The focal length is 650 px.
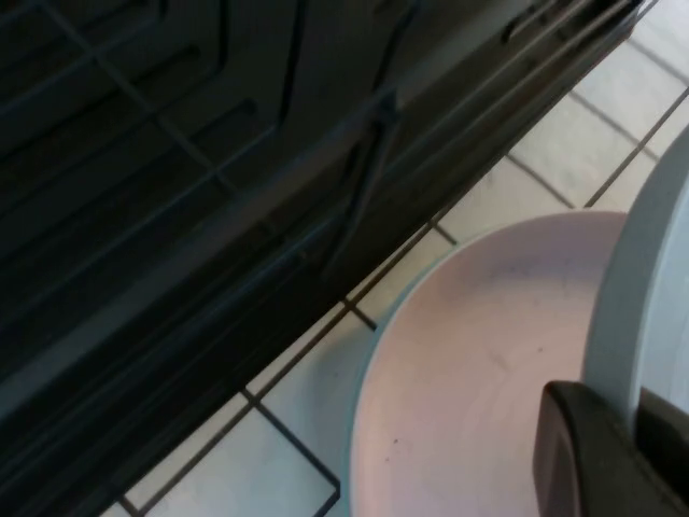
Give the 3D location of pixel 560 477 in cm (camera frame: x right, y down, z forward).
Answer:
(3.3, 3.3, 10.2)

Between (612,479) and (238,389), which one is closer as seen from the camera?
(612,479)

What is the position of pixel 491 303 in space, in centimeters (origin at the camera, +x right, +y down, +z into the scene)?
(6.4, 1.7, 29.1)

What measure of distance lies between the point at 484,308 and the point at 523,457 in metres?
0.064

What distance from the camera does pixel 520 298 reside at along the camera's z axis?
29.5 cm

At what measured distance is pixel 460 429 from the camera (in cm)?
27.2

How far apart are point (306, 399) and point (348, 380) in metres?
0.020

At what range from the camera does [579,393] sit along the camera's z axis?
0.352 feet

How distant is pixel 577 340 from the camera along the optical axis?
293 mm

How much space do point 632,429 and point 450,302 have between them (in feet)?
0.601

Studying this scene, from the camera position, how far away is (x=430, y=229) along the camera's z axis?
0.313 m

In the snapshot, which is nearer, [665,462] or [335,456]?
[665,462]

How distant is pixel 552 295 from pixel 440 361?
0.199ft

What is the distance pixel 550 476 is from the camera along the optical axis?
0.109 metres

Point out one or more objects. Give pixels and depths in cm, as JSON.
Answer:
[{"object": "pale pink plate", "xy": [484, 365], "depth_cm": 28.4}]

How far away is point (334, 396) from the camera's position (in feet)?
0.884

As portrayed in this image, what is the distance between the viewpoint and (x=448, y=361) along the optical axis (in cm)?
28.3
